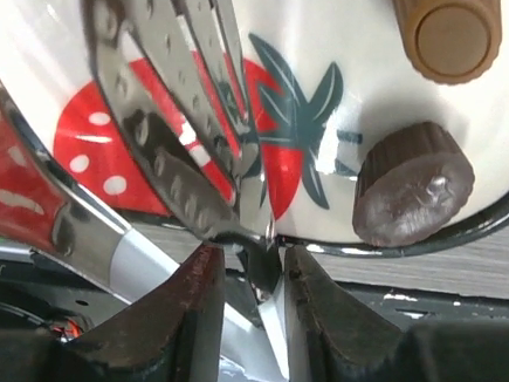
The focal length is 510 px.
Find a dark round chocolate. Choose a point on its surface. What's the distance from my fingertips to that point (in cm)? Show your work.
Where the fingertips would meet: at (251, 252), depth ~ 14.9 cm
Dark round chocolate: at (412, 185), depth ~ 12.2 cm
Forward = object depth - fingertip depth = 12.2 - 14.9 = -2.7 cm
Right of the fingertips ~ 3.9 cm
Down from the fingertips ~ -1.9 cm
Straight-line distance = sqrt(forward**2 + right**2 + down**2) = sqrt((-2.7)**2 + 3.9**2 + (-1.9)**2) = 5.1 cm
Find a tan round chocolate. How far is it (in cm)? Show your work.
Location: (448, 4)
Edges: (394, 8), (500, 3)
Size in pixels = sqrt((500 - 394)**2 + (8 - 3)**2) = 106 px
Real size ~ 1.8 cm
Distance from the camera = focal length * real size / size in pixels = 510 * 1.8 / 106 = 8.7 cm
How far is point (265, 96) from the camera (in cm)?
12.5
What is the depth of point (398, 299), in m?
0.216
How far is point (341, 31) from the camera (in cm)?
10.8
